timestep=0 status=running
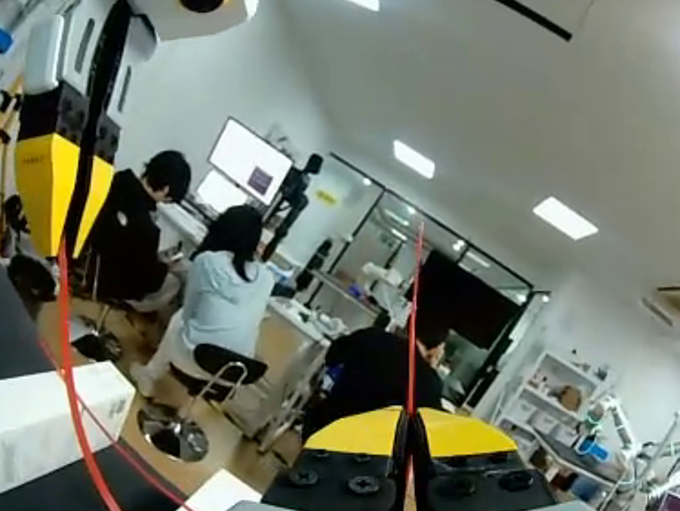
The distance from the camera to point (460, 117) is 3.0 m.
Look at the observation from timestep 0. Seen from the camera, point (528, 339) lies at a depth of 4.3 m.
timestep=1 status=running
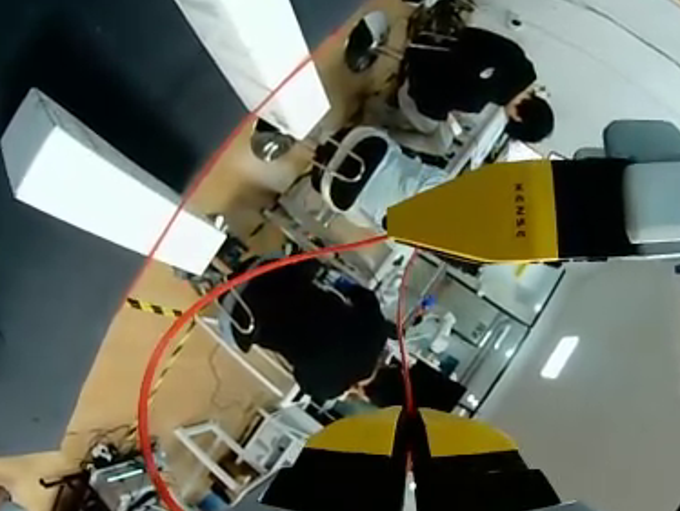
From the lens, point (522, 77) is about 1.3 m away.
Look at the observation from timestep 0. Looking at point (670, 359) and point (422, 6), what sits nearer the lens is point (422, 6).
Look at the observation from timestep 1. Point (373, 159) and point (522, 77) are 0.7 m apart.
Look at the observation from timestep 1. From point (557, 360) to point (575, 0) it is 4.1 m.
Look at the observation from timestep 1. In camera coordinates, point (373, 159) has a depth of 1.4 m.
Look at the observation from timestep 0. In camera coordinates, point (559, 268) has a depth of 4.6 m.
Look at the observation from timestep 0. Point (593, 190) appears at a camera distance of 2.5 m.
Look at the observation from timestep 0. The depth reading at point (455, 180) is 4.5 m.
